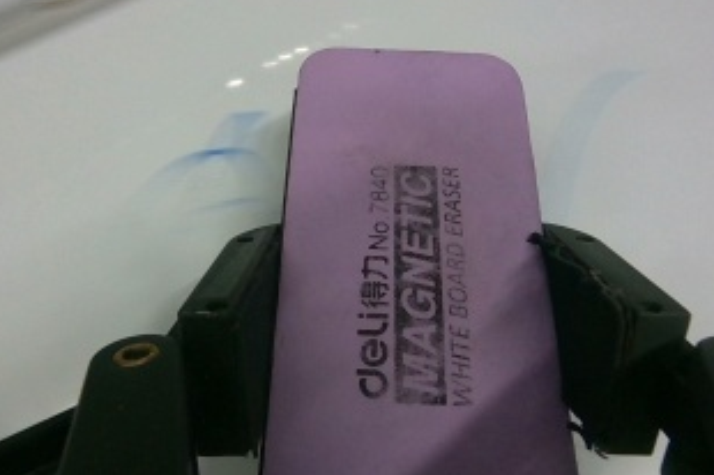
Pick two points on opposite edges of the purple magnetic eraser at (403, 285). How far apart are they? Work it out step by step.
Physical size ≈ 4.4 cm
Edge pixels: (282, 285), (544, 285)
Size in the image = 544 − 282 = 262 px
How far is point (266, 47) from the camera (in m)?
0.152
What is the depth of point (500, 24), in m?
0.158
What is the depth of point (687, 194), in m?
0.134
